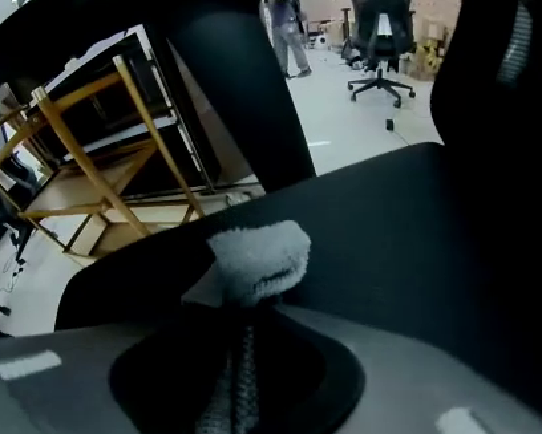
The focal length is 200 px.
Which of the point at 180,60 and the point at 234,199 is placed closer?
the point at 180,60

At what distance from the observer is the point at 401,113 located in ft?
4.761

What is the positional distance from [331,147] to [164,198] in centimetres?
105.8

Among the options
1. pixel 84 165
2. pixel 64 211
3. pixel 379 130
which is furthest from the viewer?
pixel 379 130

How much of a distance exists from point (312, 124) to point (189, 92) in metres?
1.233

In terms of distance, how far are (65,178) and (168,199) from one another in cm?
41.9

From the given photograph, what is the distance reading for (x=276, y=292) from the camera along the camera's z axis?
105mm

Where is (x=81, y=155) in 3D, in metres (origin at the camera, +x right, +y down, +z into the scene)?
(-0.339, -0.106, 0.258)

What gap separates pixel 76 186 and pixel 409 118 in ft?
6.884

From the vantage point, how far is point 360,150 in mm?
1212

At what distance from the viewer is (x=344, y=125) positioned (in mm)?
1421

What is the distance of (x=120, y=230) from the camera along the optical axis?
0.844 metres

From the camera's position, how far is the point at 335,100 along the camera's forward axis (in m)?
1.740

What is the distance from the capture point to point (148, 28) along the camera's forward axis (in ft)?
1.061

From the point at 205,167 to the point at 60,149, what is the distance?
0.726 meters

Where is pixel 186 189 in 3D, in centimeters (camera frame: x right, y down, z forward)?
(-28.0, -9.1, 62.5)

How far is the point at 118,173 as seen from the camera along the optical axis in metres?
0.418

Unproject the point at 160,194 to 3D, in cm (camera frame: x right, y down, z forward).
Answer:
(-45.2, -8.8, 74.0)

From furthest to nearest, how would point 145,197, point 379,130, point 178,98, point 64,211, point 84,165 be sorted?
point 379,130, point 145,197, point 178,98, point 64,211, point 84,165

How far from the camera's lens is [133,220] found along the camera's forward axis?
39.8 cm

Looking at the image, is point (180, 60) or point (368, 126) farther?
point (368, 126)

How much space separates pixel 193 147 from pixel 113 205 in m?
0.333

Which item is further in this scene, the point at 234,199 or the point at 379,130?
the point at 379,130
